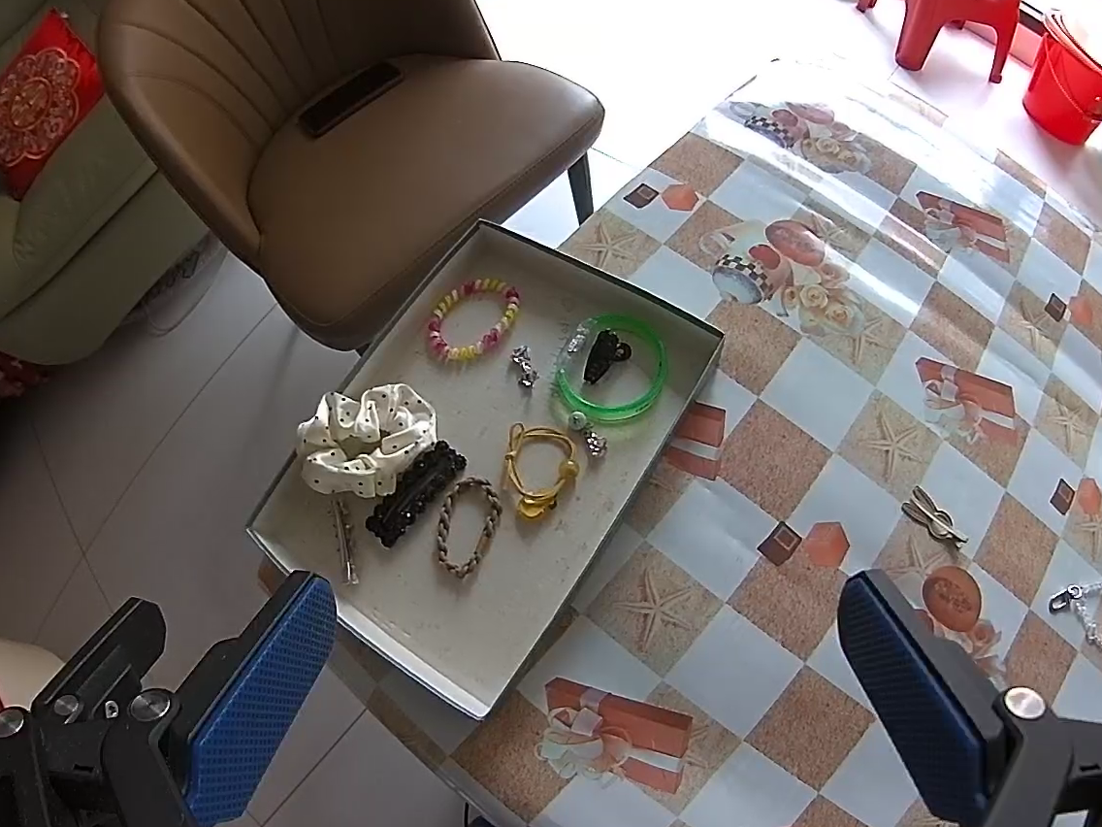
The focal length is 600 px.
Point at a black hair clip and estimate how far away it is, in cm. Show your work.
Location: (417, 495)
Opposite edges: (374, 536), (454, 449)
Apparent size = √((454 - 374)² + (536 - 449)²) = 118 px
True size ≈ 8.0 cm
Depth = focal length × true size / apparent size = 600 × 8.0 / 118 = 40.7 cm
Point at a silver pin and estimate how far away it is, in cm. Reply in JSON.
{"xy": [344, 539], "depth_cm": 37.4}
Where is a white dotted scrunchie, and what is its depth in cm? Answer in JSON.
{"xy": [364, 454], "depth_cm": 37.2}
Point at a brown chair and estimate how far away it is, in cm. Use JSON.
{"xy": [369, 134], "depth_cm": 71.6}
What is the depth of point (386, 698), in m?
0.340
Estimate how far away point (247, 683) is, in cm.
7.7
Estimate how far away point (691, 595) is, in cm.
35.7
